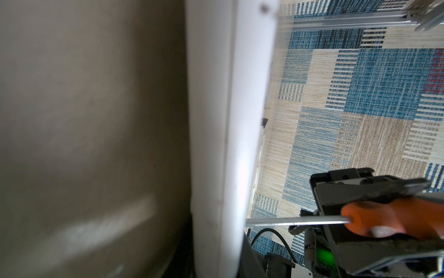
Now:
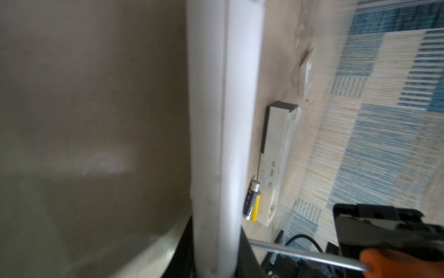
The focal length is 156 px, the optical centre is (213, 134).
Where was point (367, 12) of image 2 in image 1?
[300, 31]
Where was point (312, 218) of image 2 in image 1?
[272, 209]
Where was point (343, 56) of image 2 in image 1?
[285, 66]
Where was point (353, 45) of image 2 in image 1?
[292, 57]
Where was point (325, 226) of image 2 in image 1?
[282, 215]
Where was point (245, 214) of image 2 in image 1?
hidden
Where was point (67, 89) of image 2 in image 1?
out of view
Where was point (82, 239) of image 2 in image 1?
out of view
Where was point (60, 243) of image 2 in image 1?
out of view
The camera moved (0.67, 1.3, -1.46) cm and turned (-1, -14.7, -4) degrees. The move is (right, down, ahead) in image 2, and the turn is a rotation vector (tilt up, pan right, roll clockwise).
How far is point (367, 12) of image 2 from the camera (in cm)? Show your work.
In image 1: (300, 31)
Lens distortion: small, but non-square pixels can throw off triangulation
Estimated depth ≈ 52.9 cm
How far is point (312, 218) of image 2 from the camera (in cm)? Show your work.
In image 1: (272, 209)
Lens distortion: small, but non-square pixels can throw off triangulation
Estimated depth ≈ 66.4 cm
